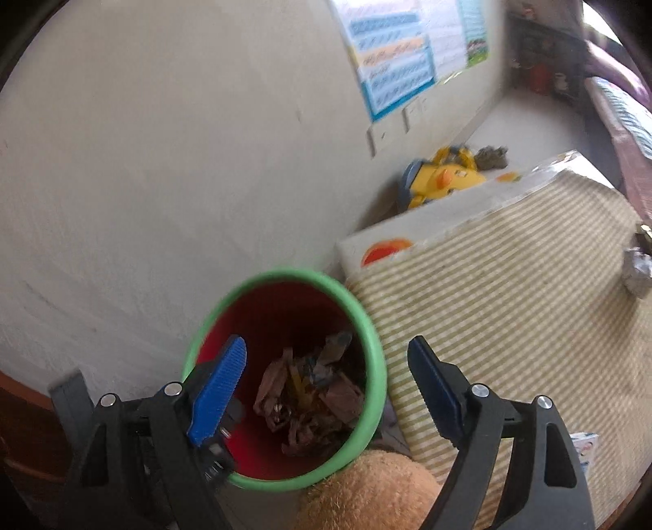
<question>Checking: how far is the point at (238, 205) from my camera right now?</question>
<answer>445mm</answer>
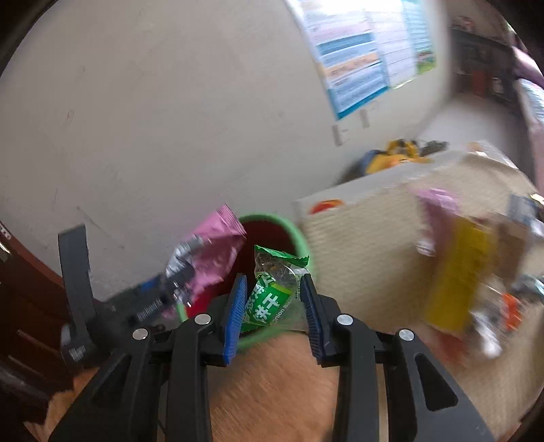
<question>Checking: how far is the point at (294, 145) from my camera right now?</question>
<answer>610mm</answer>
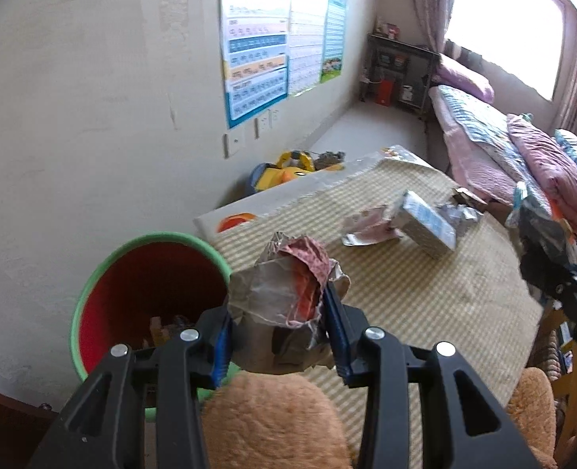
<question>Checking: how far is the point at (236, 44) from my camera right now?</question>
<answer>522mm</answer>
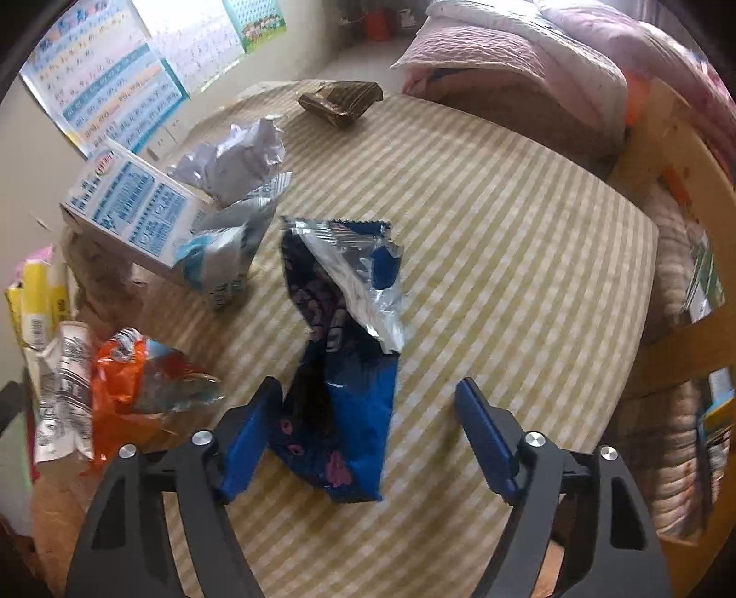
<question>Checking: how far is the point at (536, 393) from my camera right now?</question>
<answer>109mm</answer>
